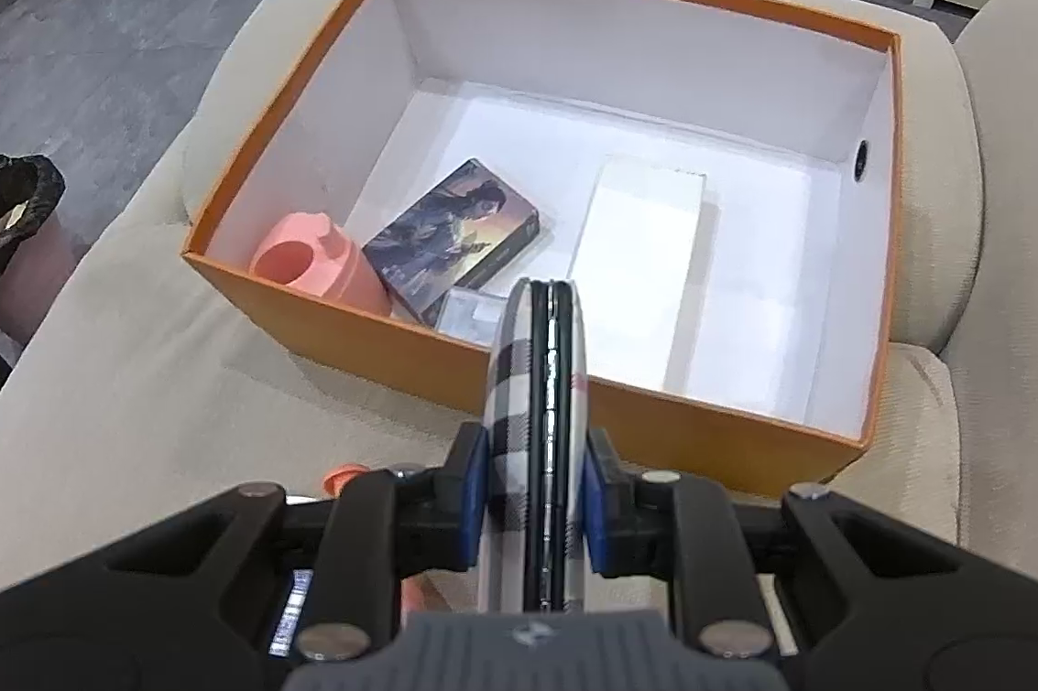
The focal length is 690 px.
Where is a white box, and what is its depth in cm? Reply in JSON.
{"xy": [644, 237], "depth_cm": 35.4}
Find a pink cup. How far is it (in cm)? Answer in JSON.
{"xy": [314, 269], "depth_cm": 31.4}
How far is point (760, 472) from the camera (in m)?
0.27
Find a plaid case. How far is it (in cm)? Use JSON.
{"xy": [525, 397], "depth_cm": 12.6}
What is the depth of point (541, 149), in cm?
42.1
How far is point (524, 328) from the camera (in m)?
0.14
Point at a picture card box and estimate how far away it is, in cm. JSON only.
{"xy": [461, 237], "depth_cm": 37.1}
